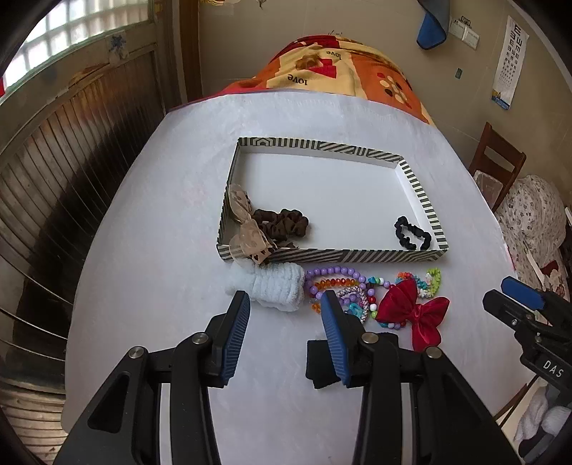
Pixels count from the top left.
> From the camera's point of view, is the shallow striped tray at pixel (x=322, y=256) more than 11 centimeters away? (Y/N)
Y
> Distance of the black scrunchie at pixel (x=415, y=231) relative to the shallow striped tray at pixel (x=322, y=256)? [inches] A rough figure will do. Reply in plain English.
The direct distance between the shallow striped tray at pixel (x=322, y=256) and the black scrunchie at pixel (x=415, y=231) works out to 7 inches.
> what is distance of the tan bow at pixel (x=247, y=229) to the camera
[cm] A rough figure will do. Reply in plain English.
The distance between the lens and the tan bow at pixel (x=247, y=229) is 24 centimeters.
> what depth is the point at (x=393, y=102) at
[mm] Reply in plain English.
The point at (x=393, y=102) is at a depth of 471 millimeters.
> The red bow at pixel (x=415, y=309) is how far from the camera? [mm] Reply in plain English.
In this image, the depth of the red bow at pixel (x=415, y=309) is roughly 226 millimeters.
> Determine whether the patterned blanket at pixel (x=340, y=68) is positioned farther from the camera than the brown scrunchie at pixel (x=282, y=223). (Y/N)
Y
